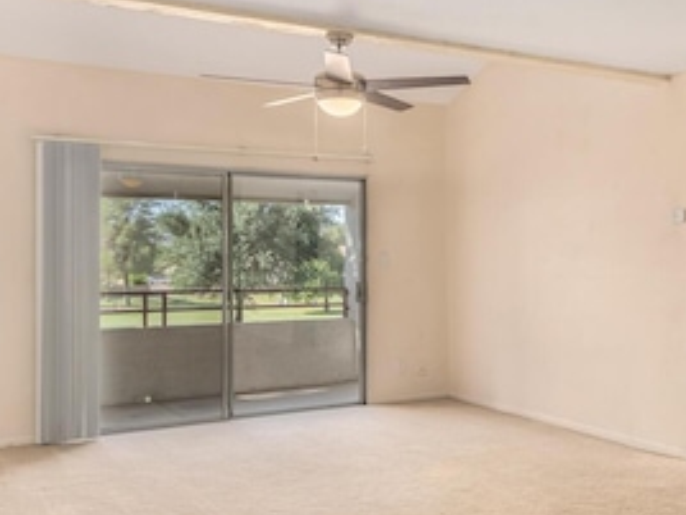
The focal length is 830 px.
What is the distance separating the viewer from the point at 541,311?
667 cm

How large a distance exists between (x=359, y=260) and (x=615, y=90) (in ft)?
9.65

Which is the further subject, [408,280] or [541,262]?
[408,280]

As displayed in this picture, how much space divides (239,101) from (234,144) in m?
0.37

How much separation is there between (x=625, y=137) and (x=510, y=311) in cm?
200

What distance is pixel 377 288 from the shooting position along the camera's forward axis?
7.80m

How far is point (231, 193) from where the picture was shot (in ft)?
24.2

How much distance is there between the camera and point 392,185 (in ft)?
25.8

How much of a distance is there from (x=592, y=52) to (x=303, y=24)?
1724 millimetres

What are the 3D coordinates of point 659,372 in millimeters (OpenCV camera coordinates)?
(2175, 799, 5447)

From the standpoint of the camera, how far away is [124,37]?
6404 millimetres

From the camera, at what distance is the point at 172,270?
7.33 m

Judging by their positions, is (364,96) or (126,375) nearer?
(364,96)

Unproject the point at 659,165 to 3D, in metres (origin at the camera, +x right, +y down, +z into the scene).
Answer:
(2.16, -0.63, 5.40)

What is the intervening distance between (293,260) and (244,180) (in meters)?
0.82

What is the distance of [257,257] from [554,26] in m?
3.86

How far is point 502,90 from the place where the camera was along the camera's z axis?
7157mm

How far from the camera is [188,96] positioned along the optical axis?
23.4ft

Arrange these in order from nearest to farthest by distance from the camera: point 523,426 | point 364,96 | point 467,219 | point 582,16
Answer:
1. point 582,16
2. point 364,96
3. point 523,426
4. point 467,219

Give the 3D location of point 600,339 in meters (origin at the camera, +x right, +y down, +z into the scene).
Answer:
(1.93, 0.62, 6.02)

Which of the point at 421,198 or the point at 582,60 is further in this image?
the point at 421,198

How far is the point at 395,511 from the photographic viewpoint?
14.5 ft

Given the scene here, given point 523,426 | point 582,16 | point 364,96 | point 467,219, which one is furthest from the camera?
point 467,219
